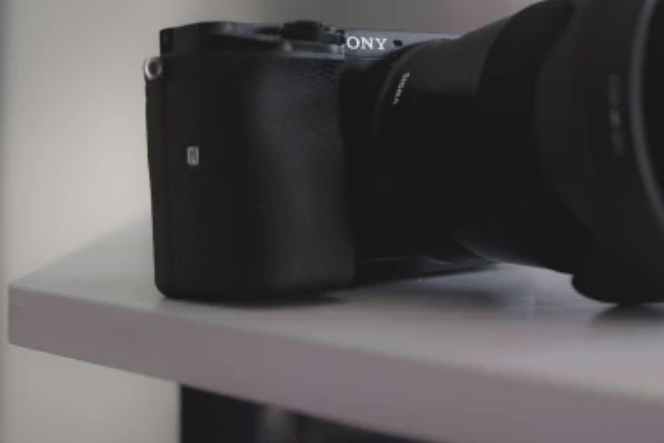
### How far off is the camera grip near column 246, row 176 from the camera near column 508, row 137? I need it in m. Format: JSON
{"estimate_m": 0.061}

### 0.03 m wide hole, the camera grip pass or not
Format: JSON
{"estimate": false}

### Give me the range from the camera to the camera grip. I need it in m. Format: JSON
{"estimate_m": 0.354}

